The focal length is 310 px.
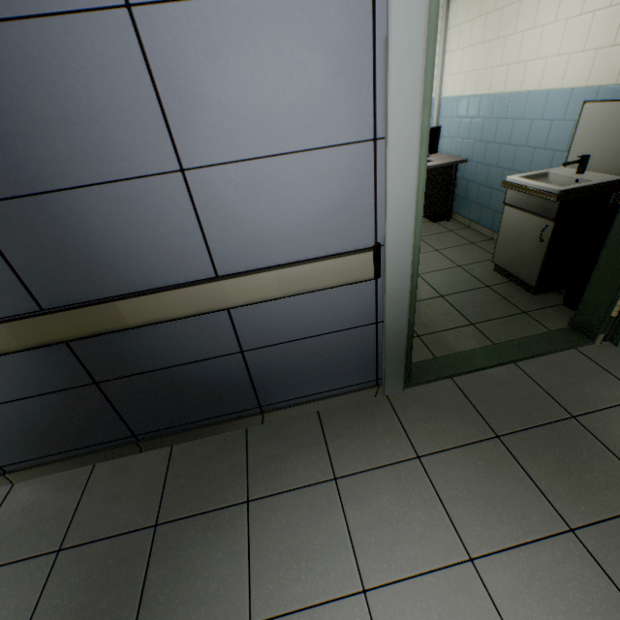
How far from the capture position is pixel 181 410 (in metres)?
1.95

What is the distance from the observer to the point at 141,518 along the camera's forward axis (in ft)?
5.63

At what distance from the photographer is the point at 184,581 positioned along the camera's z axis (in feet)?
4.78

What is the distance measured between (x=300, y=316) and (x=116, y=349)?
99cm

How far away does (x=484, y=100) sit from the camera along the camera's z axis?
3.74 metres

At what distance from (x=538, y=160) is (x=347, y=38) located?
10.2ft

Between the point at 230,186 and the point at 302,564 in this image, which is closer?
the point at 230,186

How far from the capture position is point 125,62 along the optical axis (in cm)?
105

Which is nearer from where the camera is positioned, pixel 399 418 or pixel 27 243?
pixel 27 243

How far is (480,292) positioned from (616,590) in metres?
2.32

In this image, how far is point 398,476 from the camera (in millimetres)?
1734

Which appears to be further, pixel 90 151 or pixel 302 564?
pixel 302 564

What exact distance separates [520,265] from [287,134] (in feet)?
9.03

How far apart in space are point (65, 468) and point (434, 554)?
88.0 inches

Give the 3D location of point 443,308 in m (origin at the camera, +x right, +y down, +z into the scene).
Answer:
(1.27, -0.01, 2.96)

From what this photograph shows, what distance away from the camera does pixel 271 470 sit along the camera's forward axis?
1.85 meters

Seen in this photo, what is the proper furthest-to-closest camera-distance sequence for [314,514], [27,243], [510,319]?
[510,319] → [314,514] → [27,243]

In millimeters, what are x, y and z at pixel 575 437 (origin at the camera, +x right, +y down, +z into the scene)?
(1536, 736, 1791)

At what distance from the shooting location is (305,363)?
76.3 inches

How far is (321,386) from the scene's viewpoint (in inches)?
81.5

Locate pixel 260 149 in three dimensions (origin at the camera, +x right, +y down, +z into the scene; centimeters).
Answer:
(-20, -66, 127)

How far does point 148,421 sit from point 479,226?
448 centimetres

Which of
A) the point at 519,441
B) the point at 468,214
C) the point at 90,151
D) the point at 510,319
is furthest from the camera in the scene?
the point at 468,214
